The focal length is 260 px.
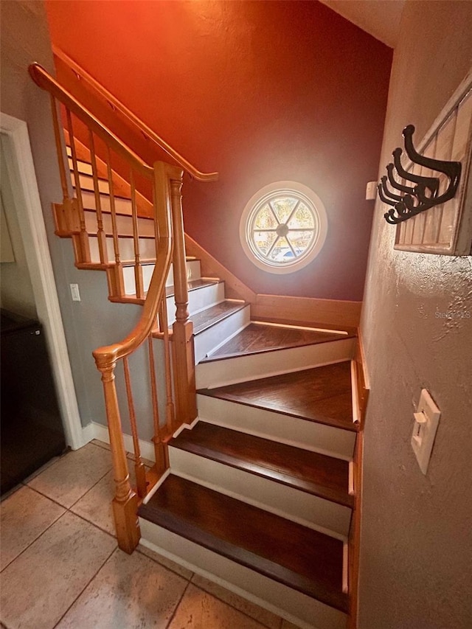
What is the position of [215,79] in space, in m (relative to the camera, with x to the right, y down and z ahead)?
(-0.17, -1.98, 2.21)

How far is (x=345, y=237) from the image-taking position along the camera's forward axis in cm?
219

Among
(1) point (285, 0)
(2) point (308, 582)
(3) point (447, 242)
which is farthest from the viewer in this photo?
(1) point (285, 0)

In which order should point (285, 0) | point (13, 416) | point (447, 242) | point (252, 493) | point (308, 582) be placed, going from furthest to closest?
1. point (285, 0)
2. point (13, 416)
3. point (252, 493)
4. point (308, 582)
5. point (447, 242)

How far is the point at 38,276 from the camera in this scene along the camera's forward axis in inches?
64.6

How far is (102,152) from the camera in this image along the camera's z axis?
8.74ft

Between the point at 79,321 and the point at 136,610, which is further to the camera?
the point at 79,321

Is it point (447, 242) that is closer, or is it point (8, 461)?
point (447, 242)

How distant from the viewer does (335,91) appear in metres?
1.95

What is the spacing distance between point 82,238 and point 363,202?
6.71 ft

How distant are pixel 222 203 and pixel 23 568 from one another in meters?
2.72

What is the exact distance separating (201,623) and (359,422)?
1076 mm

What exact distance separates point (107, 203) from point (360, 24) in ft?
7.25

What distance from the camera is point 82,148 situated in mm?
2686

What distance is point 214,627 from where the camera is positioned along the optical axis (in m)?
1.06

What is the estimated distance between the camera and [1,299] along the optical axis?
1883 mm

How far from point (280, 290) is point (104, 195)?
1706mm

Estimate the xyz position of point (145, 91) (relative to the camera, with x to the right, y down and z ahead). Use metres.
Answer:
(-0.83, -2.05, 2.41)

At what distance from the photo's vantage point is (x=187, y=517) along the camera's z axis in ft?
4.14

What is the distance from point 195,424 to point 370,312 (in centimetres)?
125

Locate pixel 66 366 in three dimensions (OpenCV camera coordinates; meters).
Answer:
(-1.17, 0.36, 1.82)

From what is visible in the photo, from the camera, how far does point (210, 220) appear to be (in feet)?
8.41

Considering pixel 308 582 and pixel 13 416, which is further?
pixel 13 416
